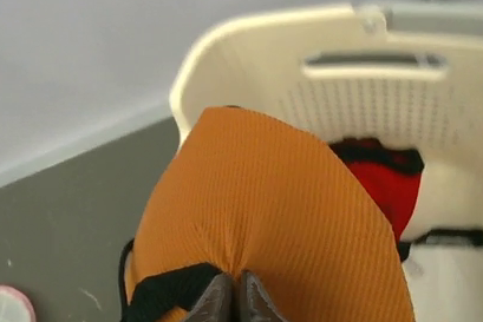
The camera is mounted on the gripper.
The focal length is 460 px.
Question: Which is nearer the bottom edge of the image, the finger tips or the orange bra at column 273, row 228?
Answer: the finger tips

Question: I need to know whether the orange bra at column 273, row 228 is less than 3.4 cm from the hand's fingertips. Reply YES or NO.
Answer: YES

